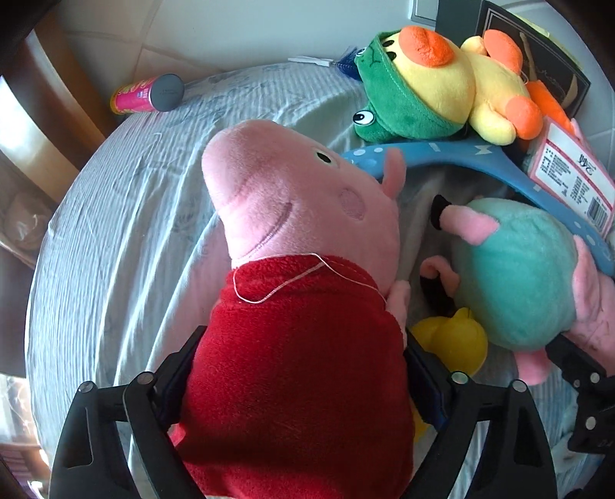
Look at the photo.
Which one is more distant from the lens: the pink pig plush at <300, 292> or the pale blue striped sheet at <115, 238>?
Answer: The pale blue striped sheet
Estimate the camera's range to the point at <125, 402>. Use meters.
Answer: 0.051 meters
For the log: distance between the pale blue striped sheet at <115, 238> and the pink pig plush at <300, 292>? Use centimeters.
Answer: 23.5 centimeters
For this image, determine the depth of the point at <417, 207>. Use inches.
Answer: 6.1 inches
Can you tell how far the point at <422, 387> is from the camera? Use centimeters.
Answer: 7.1 centimeters
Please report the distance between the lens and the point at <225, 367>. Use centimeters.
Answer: 6.5 centimeters
